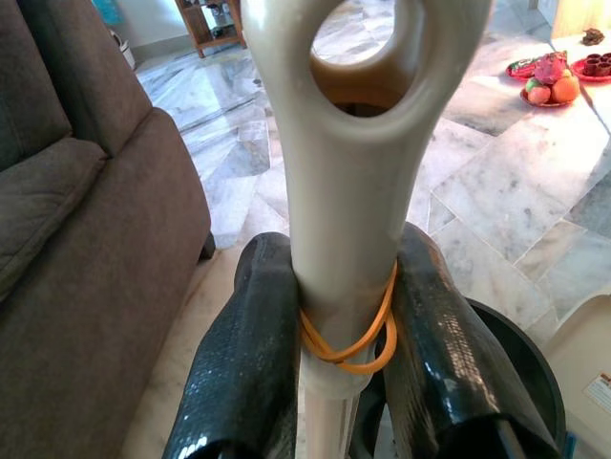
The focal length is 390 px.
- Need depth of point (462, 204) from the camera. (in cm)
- 107.8 cm.
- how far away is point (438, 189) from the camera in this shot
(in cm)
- 113.9 cm.
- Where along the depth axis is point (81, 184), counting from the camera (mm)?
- 674 mm.
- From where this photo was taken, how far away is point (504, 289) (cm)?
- 87.7 cm.
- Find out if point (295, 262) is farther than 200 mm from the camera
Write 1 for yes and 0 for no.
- 0
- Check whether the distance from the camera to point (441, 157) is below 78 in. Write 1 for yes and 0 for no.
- 1
